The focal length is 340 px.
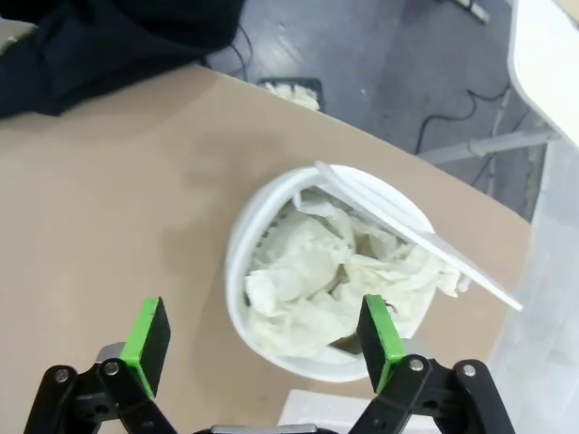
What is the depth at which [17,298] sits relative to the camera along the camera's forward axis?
0.912 feet

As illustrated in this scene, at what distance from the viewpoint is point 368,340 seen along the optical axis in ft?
0.391

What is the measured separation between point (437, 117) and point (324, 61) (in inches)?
21.40

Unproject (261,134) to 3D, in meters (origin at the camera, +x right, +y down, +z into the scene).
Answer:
(-0.026, -0.078, 0.318)

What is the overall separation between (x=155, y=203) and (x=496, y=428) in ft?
1.006

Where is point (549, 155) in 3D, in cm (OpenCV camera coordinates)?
(133.9, -32.7, 138.2)

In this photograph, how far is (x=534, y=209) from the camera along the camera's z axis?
4.605ft

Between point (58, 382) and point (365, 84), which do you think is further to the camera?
point (365, 84)

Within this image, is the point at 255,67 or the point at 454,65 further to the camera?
the point at 454,65

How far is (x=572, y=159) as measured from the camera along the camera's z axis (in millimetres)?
1220

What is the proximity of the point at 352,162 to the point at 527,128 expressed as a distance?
1.729m

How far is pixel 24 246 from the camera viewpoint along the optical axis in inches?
10.93

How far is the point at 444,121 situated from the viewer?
1351 mm

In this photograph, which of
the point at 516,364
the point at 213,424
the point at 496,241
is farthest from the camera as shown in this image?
the point at 516,364

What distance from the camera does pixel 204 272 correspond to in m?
0.317

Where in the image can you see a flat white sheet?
(415, 235)

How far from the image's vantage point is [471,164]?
53.63 inches

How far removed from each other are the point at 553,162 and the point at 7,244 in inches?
77.77
